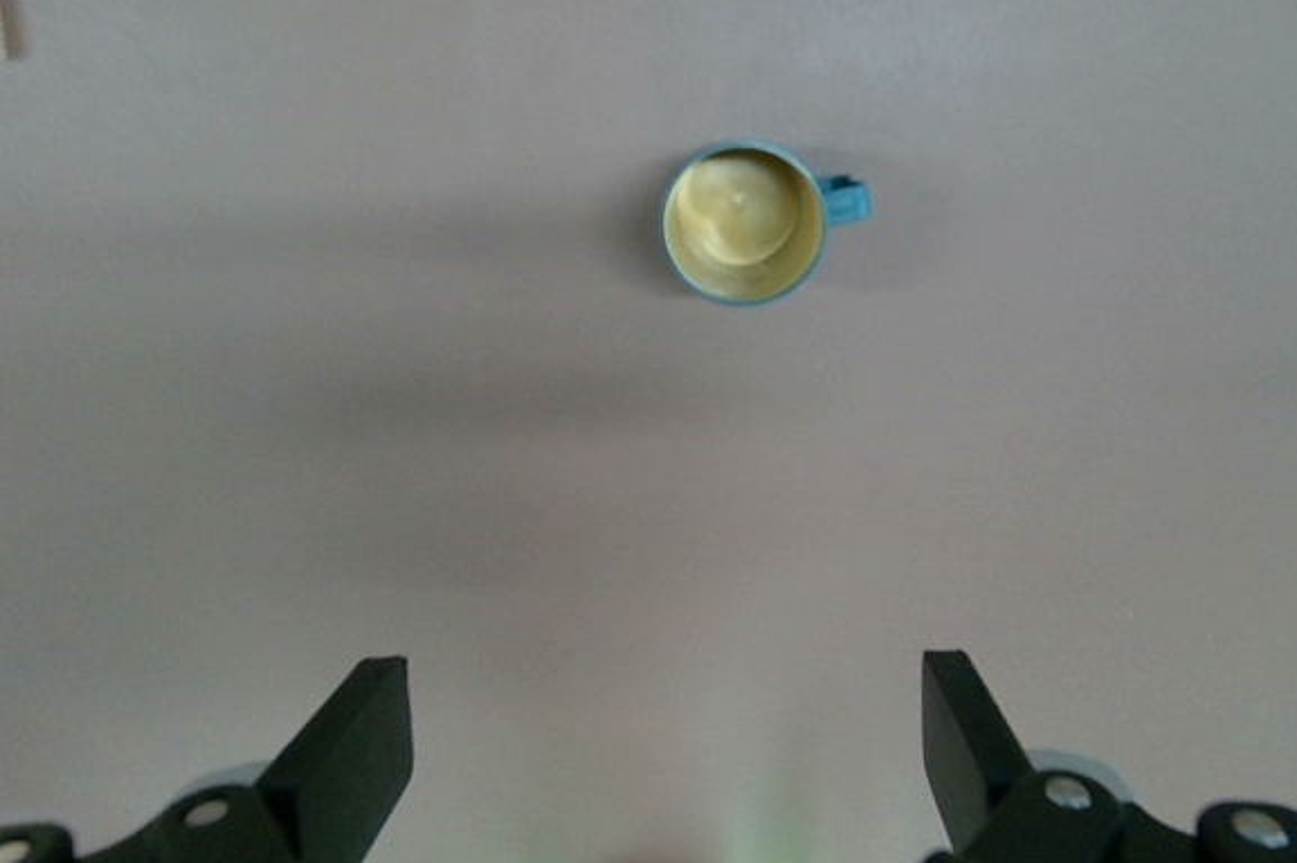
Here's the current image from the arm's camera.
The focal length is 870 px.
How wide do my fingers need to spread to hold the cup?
approx. 9.4 centimeters
